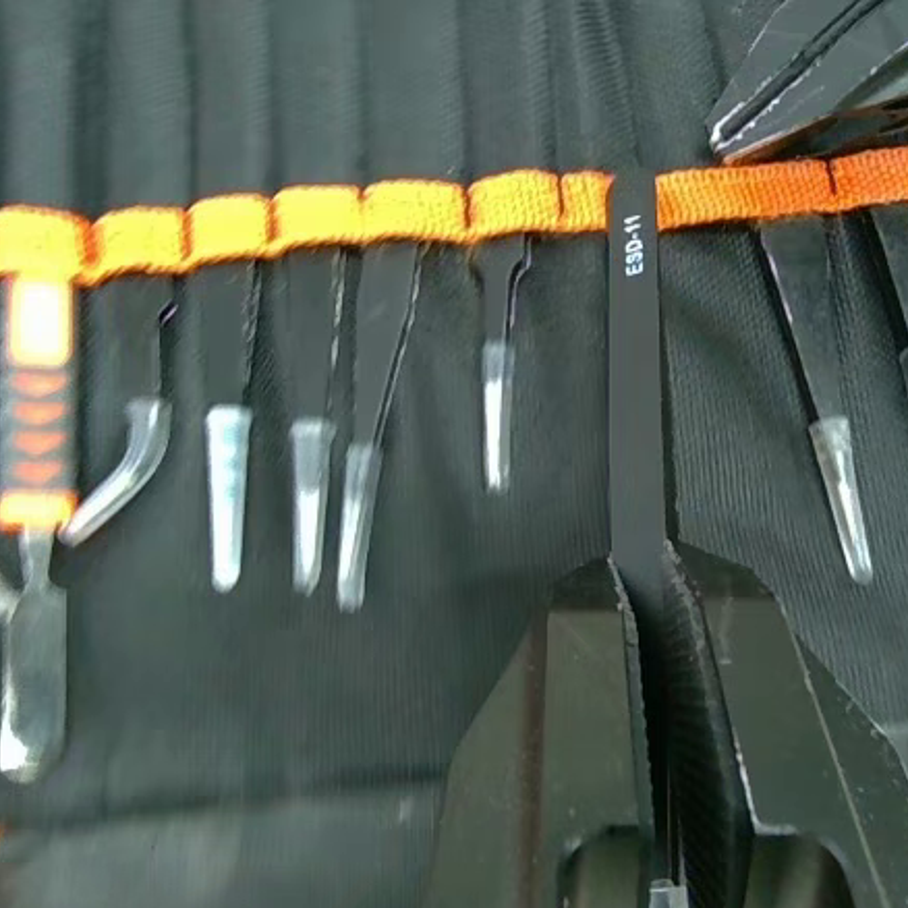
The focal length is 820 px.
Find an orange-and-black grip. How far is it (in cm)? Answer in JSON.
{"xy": [36, 405], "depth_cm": 12.4}
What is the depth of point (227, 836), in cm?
11.4
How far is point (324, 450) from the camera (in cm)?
12.6
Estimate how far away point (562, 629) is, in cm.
7.5
